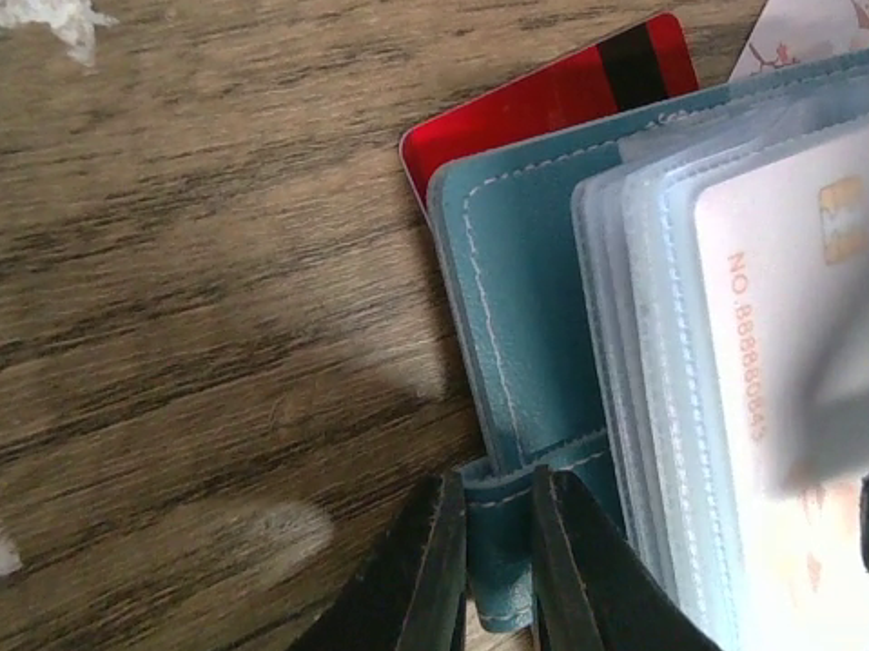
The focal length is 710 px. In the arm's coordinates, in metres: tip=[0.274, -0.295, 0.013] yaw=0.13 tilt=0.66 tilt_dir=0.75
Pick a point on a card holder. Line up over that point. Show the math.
Card holder: pixel (499, 204)
Going straight down, the gripper lands at: (498, 515)
Offset right in the image ≈ -0.001 m
Offset up in the image ≈ 0.041 m
Image right, in the arm's axes = (cos(yaw), sin(yaw)) = (cos(0.13), sin(0.13)) = (0.992, 0.130)
Image up, in the arm's axes = (-sin(yaw), cos(yaw)) = (-0.130, 0.992)
Move = offset right · image right + offset up · image up = -0.001 · (0.992, 0.130) + 0.041 · (-0.130, 0.992) = (-0.006, 0.041) m
Goal = tip + move = (0.274, -0.295) + (-0.006, 0.041) = (0.268, -0.254) m
Distance to move = √((-0.006)² + 0.041²) = 0.041 m
Lined up to begin with (within 0.02 m)? 0.041 ≥ 0.02, so no
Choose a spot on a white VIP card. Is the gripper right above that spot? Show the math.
White VIP card: pixel (835, 0)
Going straight down, the gripper lands at: (498, 515)
Offset right in the image ≈ 0.079 m
Offset up in the image ≈ 0.079 m
Image right, in the arm's axes = (cos(yaw), sin(yaw)) = (cos(0.13), sin(0.13)) = (0.992, 0.130)
Image up, in the arm's axes = (-sin(yaw), cos(yaw)) = (-0.130, 0.992)
Move = offset right · image right + offset up · image up = 0.079 · (0.992, 0.130) + 0.079 · (-0.130, 0.992) = (0.068, 0.089) m
Goal = tip + move = (0.274, -0.295) + (0.068, 0.089) = (0.342, -0.206) m
Distance to move = √(0.068² + 0.089²) = 0.112 m
Lined up (within 0.02 m)? 0.112 ≥ 0.02, so no
